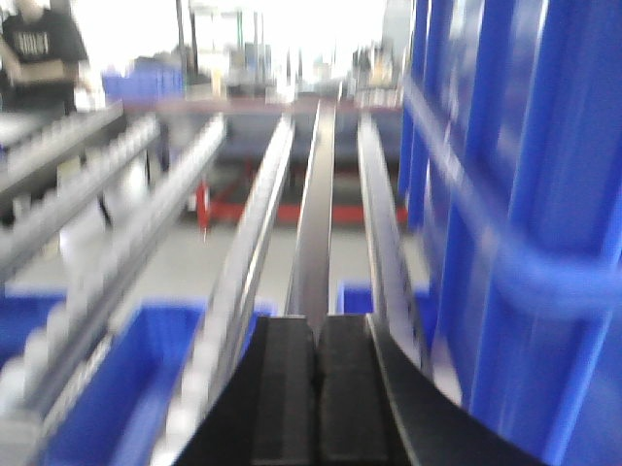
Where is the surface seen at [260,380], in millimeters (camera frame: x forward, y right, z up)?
(90, -9, -31)

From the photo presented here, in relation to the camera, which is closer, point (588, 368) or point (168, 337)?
point (588, 368)

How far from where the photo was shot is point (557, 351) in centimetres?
25.0

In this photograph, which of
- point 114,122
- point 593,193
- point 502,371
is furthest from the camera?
point 114,122

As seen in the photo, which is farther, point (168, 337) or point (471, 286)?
point (168, 337)

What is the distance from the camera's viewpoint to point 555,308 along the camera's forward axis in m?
0.214

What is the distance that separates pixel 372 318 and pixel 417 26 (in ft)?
1.710

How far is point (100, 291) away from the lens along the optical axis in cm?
49.7

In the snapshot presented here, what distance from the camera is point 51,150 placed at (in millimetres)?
863

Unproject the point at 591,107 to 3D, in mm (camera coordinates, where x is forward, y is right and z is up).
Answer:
(203, 118, 46)

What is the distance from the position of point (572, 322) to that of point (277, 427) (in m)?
0.214

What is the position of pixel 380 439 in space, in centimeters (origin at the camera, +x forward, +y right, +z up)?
(7.7, 1.1, -3.6)

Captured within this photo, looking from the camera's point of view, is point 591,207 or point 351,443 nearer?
point 351,443

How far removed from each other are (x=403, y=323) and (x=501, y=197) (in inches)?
7.31

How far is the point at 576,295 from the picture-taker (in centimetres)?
21.0

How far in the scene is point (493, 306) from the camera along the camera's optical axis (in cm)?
27.9

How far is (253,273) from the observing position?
0.536 meters

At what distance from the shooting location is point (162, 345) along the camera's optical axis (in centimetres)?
109.3

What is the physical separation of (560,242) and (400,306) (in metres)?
0.244

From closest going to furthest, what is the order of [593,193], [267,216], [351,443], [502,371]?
1. [351,443]
2. [593,193]
3. [502,371]
4. [267,216]

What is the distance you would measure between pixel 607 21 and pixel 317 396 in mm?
187

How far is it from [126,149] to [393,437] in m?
0.945

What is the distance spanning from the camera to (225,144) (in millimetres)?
1008
